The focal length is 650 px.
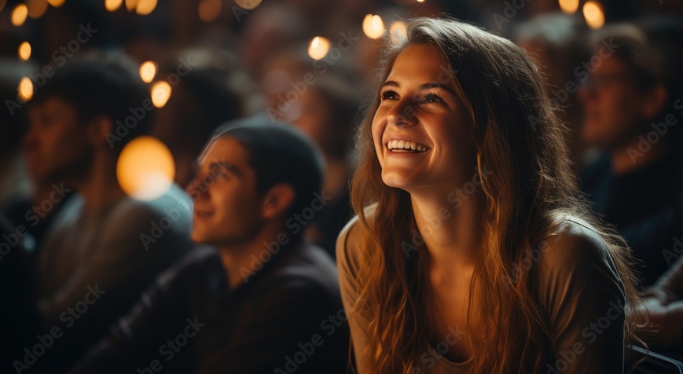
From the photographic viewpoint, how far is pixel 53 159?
3.20 metres

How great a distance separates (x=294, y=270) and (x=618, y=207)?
169 centimetres

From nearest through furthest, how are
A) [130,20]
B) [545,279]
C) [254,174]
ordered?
[545,279], [254,174], [130,20]

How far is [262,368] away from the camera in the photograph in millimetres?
2321

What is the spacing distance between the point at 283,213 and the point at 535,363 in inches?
47.7

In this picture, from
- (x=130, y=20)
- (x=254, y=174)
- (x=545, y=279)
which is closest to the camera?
(x=545, y=279)

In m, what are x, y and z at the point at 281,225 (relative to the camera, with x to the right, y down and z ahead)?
(-0.23, 0.15, 2.55)

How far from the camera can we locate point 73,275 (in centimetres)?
301

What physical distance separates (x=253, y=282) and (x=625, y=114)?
208 centimetres

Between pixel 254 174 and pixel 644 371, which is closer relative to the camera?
pixel 644 371

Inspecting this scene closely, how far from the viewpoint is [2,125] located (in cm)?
348

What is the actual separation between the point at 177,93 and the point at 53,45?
1.69 m

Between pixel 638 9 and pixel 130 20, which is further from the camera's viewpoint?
pixel 130 20

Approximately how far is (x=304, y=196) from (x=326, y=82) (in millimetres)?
1689

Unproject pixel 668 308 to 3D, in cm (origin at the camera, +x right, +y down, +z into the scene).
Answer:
(123, 46, 241)

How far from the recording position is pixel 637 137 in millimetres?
3224

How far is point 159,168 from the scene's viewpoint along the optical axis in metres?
3.43

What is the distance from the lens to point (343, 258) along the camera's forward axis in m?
2.04

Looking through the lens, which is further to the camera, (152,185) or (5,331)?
(152,185)

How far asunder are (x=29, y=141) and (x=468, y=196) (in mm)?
2437

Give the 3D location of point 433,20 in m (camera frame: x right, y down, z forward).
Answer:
(0.25, -0.45, 1.77)

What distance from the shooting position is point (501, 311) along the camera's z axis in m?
1.67

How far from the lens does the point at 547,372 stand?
1.65 metres
